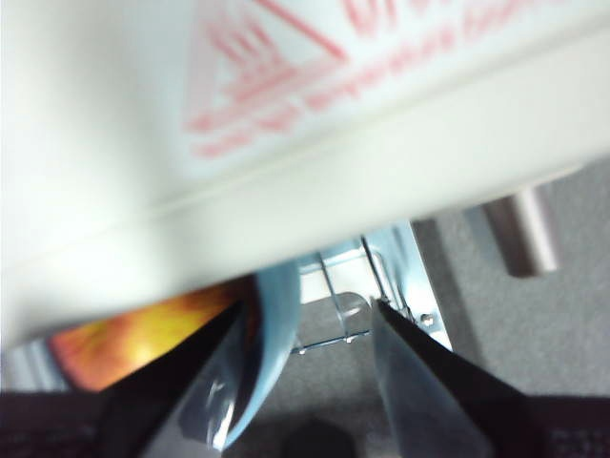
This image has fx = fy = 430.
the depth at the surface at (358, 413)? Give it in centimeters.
The surface at (358, 413) appears at a camera distance of 26.9 centimeters.
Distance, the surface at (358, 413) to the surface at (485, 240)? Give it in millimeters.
The distance from the surface at (358, 413) to the surface at (485, 240) is 209 millimeters.
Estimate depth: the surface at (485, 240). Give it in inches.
Relative to the camera, the surface at (485, 240) sits at a depth of 3.7 inches.
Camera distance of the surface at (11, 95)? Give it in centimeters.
The surface at (11, 95) lies at roughly 6.2 centimeters from the camera.
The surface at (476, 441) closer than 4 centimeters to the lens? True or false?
false
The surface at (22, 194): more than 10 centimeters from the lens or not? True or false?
false
